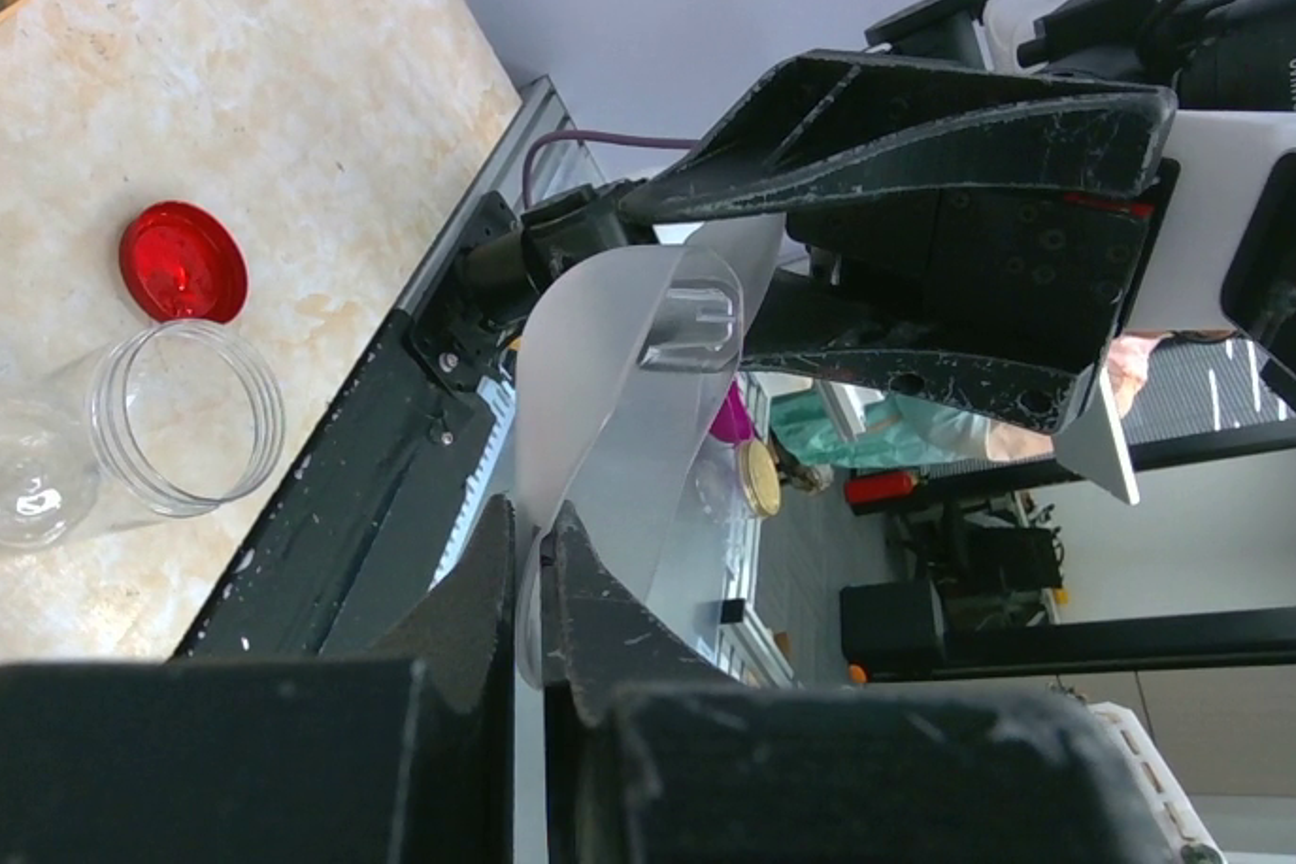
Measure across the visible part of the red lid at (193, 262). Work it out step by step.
Physical size ≈ 6.3 cm
Opposite edges: (121, 262), (242, 262)
Apparent size = 242 − 121 = 121 px
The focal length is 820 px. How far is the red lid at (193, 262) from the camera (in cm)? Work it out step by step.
Depth = focal length × physical size / apparent size = 820 × 6.3 / 121 = 42.7 cm
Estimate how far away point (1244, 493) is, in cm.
378.7
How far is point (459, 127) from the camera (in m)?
0.66
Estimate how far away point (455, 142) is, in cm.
65.3
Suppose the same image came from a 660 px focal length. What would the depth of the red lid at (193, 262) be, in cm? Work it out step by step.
Depth = focal length × physical size / apparent size = 660 × 6.3 / 121 = 34.4 cm
